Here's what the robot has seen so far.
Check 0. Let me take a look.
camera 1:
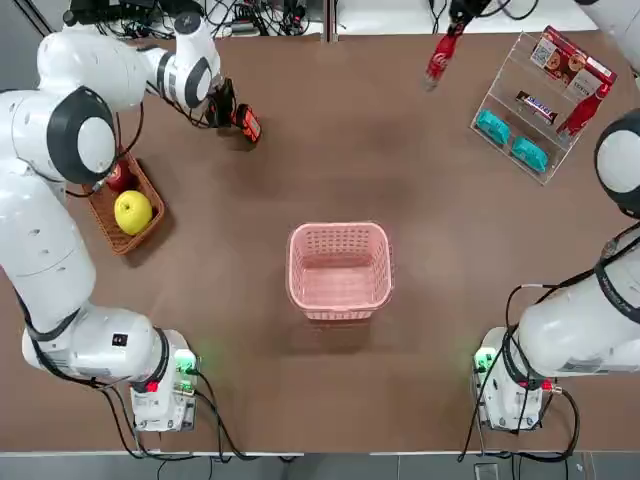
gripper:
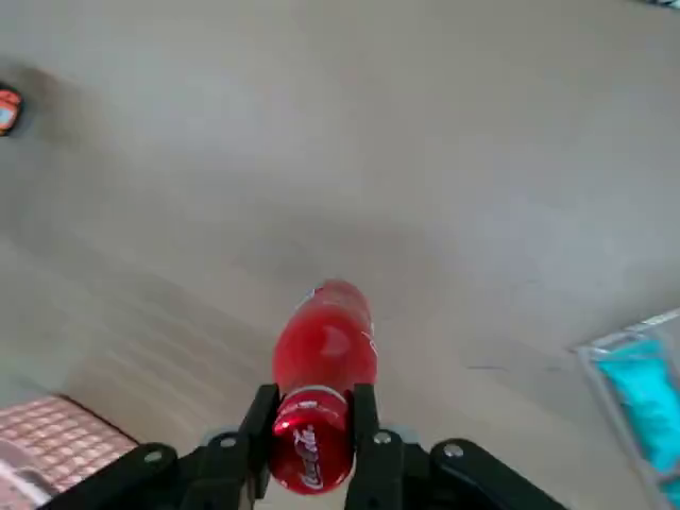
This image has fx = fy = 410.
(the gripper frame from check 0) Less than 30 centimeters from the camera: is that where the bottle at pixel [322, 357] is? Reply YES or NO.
YES.
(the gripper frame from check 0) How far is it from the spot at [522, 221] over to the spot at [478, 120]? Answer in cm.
12.5 centimeters.
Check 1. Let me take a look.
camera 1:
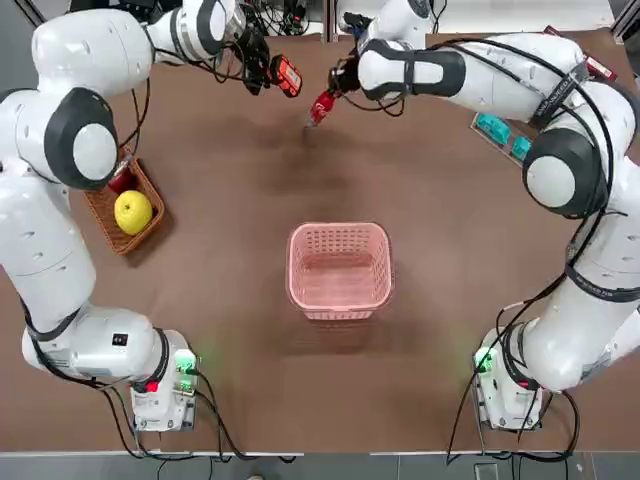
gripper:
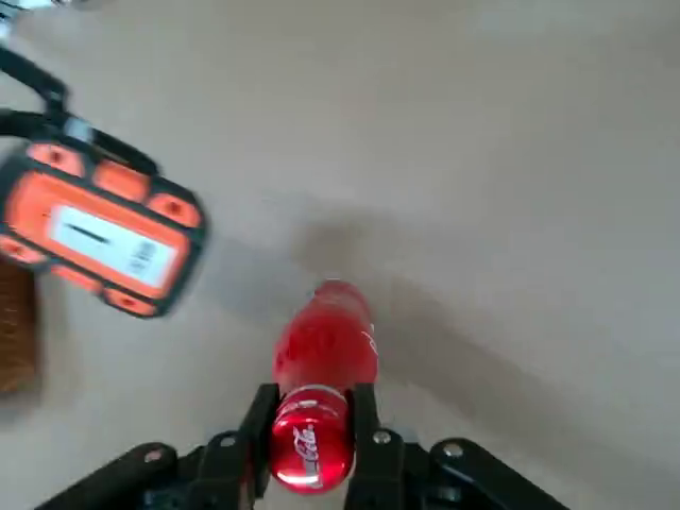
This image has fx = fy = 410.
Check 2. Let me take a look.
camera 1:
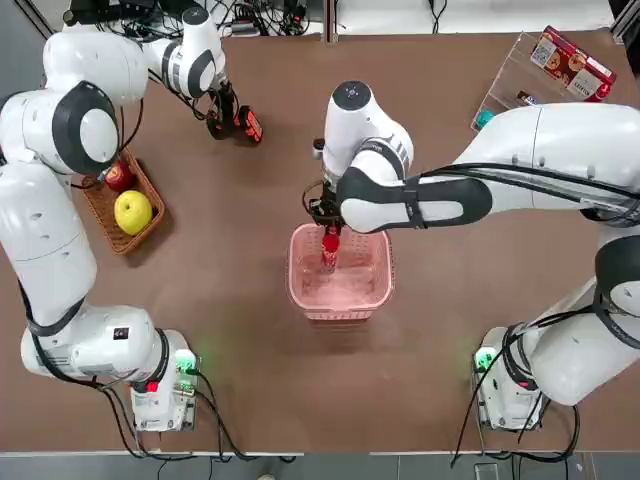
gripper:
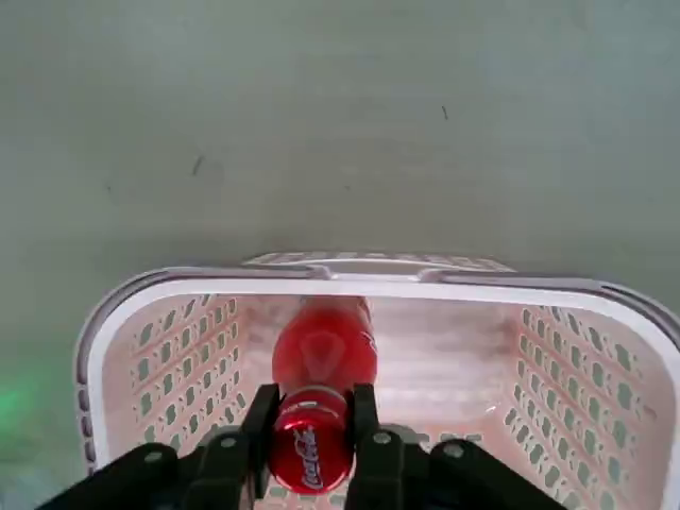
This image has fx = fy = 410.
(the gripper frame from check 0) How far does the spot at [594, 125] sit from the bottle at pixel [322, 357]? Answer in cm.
43.3 centimeters.
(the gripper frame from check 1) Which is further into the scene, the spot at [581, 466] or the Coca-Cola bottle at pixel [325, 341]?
The spot at [581, 466].
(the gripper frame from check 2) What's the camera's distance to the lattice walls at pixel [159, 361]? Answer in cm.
24.3 centimeters.
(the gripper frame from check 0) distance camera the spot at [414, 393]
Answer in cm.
50.4 centimeters.
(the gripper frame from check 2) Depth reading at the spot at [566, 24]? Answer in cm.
29.4 centimeters.
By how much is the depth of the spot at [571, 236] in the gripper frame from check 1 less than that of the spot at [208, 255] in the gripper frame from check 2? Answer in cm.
6.2 centimeters.
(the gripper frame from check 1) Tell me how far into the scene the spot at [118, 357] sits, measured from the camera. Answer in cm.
53.2 centimeters.
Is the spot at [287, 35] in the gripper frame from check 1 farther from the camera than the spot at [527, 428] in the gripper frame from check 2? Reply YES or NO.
YES.
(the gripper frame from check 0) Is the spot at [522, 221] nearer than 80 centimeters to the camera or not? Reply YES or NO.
YES.
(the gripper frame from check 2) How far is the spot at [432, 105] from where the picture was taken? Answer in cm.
31.7 centimeters.
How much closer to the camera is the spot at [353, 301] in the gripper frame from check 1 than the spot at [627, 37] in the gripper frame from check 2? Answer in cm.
7.3 centimeters.
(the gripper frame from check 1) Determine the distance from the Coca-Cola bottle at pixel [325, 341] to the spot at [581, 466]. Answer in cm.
22.9 centimeters.
